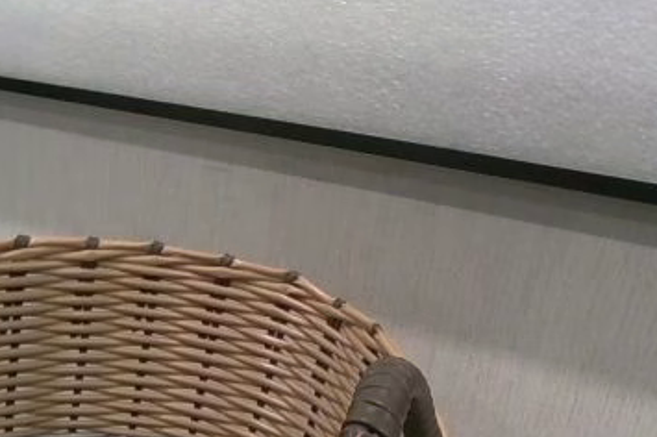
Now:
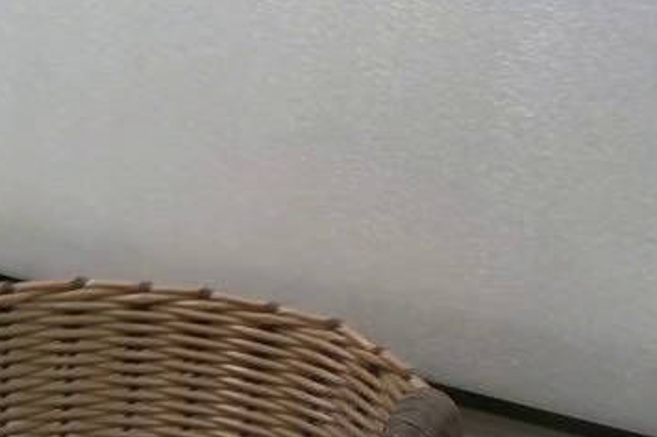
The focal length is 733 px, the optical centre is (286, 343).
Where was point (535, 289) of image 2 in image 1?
[576, 30]
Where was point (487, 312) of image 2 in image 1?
[520, 62]
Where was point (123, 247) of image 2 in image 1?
[112, 28]
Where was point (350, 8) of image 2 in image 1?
out of view
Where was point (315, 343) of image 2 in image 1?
moved
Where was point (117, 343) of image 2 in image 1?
moved
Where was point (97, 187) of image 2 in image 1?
out of view
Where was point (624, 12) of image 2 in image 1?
out of view
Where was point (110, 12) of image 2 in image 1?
out of view
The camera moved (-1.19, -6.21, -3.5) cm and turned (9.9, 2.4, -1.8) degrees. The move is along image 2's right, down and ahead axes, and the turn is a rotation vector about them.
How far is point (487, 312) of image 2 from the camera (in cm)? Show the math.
Same point in image 1: (520, 62)
Lens distortion: small
Without the rotation = (520, 62) rotated by (-9.9, -2.4, 1.8) degrees = (483, 208)
Parallax in y = 208 - 312 = -104 px
Pixels from centre = 208 - 343 = -135 px
Depth = (focal length * move down - pixels from centre * move ahead) / parallax = (733 * (-6.21) - (-135) * (-3.5)) / (-104) = (-4551.93 - 472.5) / (-104) = -5024.43 / (-104) = 48.3 cm
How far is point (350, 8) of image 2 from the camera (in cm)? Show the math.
Same point in image 1: out of view, so can't triangulate
Estimated depth ≈ 47.8 cm
